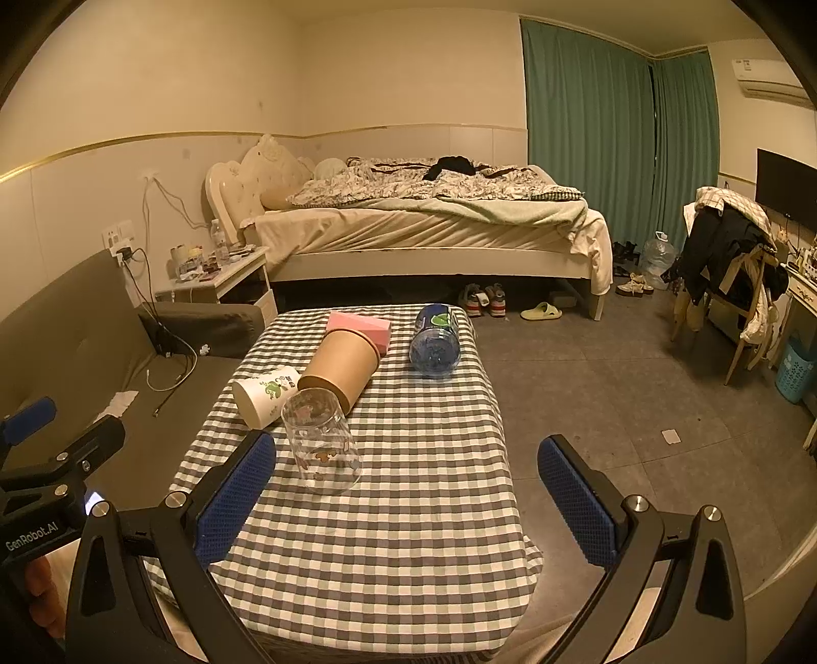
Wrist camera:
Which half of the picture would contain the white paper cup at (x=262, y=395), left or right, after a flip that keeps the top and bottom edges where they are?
Right.
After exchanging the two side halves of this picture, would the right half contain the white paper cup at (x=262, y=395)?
Yes.
